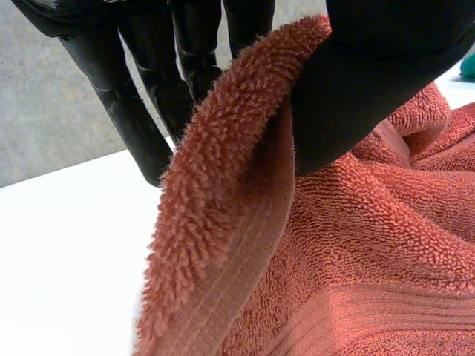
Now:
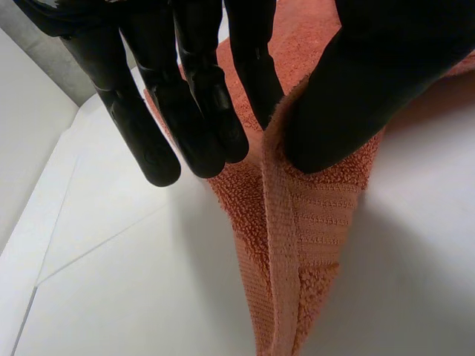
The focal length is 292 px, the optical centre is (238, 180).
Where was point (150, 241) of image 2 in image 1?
out of view
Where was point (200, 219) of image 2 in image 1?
out of view
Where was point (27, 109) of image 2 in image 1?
out of view
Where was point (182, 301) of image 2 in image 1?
out of view
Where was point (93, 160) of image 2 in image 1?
out of view
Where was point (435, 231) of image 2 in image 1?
out of view
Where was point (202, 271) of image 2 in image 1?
out of view
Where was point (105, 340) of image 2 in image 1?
out of view
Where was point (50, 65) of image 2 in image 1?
out of view
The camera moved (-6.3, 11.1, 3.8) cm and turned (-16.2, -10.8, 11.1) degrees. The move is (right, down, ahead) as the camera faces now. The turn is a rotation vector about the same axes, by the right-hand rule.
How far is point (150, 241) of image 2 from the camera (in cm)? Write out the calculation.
Same point in image 1: out of view, so can't triangulate
Estimated depth ≈ 19.1 cm
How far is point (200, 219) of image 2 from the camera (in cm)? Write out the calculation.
Same point in image 1: out of view, so can't triangulate
Estimated depth ≈ 18.3 cm
